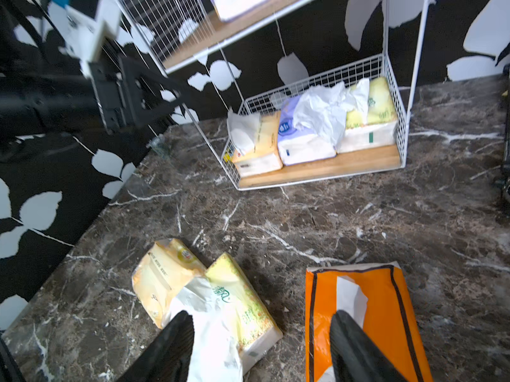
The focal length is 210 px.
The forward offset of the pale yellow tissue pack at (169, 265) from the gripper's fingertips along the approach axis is 192 mm.
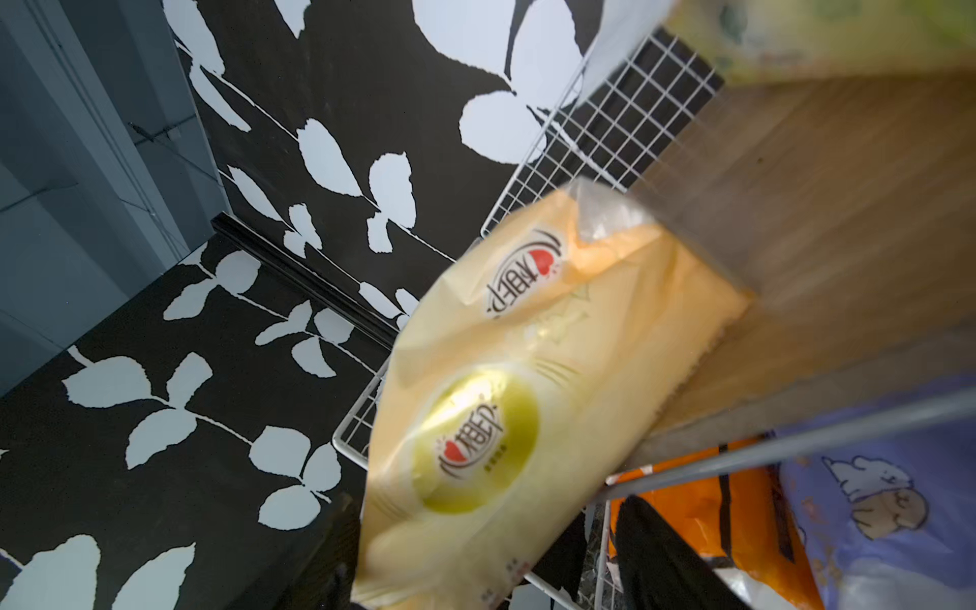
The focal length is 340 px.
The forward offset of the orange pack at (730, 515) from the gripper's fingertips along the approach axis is 38 mm.
